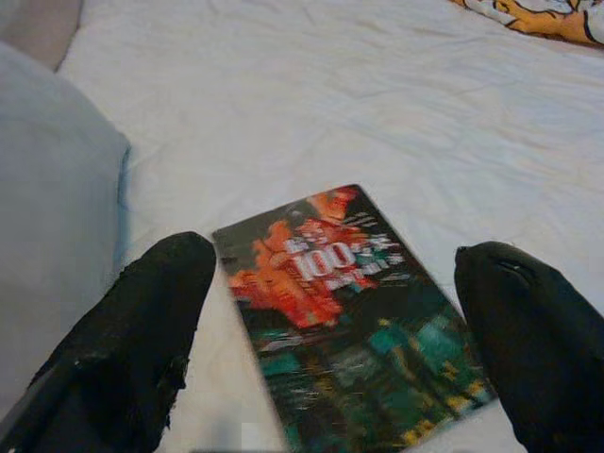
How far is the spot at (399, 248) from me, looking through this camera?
347 mm
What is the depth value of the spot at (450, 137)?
472 mm
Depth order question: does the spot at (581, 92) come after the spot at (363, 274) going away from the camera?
Yes
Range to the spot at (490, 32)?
680 mm
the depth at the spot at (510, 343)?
77 mm
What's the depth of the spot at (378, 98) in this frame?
533 mm
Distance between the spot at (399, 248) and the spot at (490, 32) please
550 mm
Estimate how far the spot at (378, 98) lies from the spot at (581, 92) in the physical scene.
287 mm
